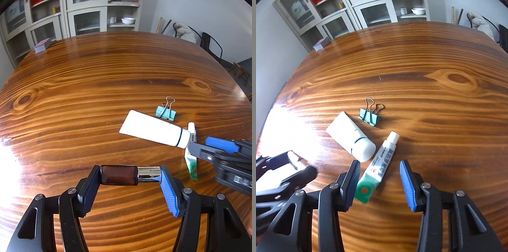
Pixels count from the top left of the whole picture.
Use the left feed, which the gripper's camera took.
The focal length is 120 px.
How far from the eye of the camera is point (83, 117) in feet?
0.591

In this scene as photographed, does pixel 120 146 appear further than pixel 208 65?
No

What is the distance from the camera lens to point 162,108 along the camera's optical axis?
7.93 inches

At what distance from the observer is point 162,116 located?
193mm

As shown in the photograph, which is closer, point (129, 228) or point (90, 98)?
point (129, 228)

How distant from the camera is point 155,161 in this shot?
0.515ft

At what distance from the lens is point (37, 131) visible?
0.528 ft

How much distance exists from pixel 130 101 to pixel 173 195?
0.541ft

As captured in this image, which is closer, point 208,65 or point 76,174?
point 76,174

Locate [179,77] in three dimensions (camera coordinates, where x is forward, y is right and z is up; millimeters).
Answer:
(260, 132, 125)

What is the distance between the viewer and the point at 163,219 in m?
0.117

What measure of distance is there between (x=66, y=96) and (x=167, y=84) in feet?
0.676

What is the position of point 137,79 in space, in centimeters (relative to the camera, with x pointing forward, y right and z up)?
(23.4, 2.2, 9.7)

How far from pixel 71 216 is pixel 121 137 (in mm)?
130

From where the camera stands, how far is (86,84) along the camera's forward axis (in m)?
0.216

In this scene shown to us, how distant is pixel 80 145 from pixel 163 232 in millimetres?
172

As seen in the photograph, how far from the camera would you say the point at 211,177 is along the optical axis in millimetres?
149

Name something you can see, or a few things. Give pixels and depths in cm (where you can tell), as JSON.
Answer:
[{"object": "small tube", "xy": [192, 161], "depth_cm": 15.4}, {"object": "chrome cap", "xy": [149, 174], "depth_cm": 10.4}, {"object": "small box", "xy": [42, 45]}, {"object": "wooden table", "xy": [89, 96], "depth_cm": 20.1}]
